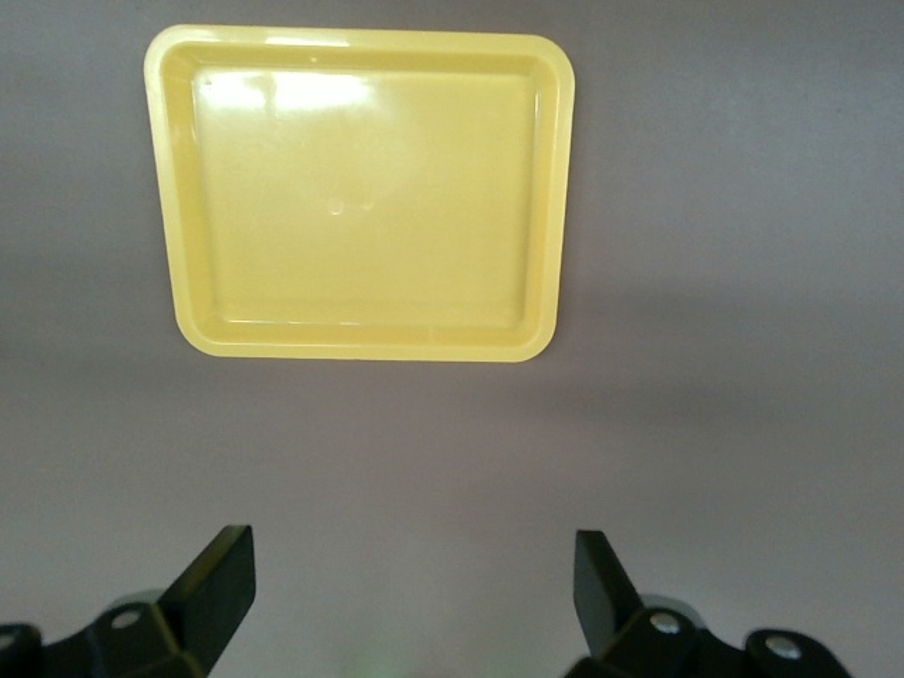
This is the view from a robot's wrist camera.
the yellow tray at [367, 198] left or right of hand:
Left
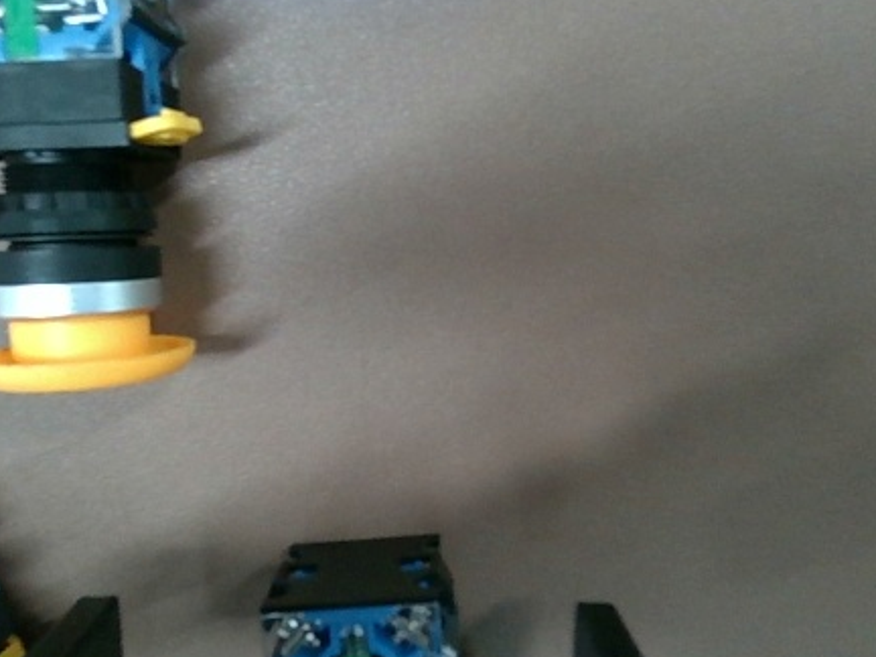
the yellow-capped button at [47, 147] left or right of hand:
Left
